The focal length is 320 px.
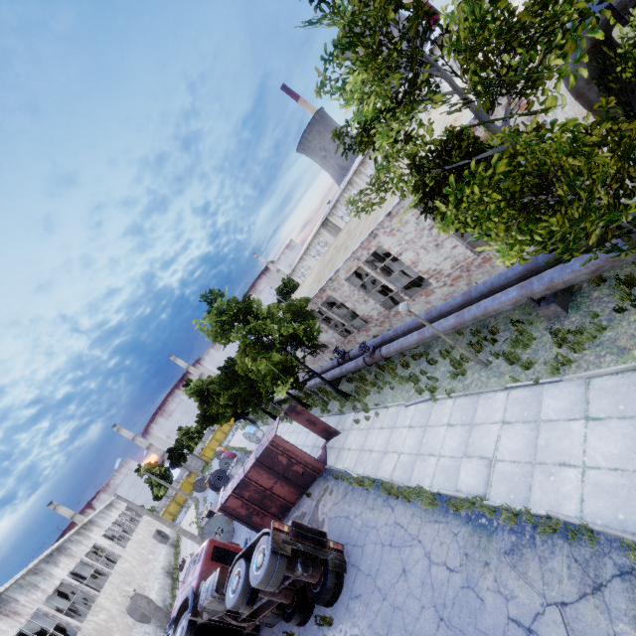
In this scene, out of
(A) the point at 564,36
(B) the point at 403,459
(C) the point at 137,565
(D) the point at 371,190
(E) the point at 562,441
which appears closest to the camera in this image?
(A) the point at 564,36

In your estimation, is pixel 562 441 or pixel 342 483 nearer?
pixel 562 441

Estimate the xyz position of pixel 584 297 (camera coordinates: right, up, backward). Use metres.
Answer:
(7.05, 0.54, -8.41)

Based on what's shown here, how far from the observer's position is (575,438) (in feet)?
21.4

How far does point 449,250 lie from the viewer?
12.9 meters

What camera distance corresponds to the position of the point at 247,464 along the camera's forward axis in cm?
1673

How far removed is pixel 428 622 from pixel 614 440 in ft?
17.8

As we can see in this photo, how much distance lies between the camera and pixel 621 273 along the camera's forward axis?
7.88m

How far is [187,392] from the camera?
49.2 m

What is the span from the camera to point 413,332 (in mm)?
13266

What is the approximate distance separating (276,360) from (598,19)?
16.2 metres

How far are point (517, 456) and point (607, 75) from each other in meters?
7.32

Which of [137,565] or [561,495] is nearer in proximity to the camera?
[561,495]

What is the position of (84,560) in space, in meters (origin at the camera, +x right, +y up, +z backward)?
(-18.01, -18.78, -24.58)

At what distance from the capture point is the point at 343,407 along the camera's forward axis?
18672 mm

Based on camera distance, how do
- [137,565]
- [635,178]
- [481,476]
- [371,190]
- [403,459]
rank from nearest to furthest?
[635,178] → [371,190] → [481,476] → [403,459] → [137,565]

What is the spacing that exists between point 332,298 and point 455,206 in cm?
1953

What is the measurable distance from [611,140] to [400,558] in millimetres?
9938

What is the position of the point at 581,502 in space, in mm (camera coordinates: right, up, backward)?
(4797, -3351, -5781)

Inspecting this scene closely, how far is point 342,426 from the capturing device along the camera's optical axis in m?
17.2

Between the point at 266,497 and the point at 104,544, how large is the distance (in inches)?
936

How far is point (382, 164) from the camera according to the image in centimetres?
551

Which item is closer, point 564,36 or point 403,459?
point 564,36
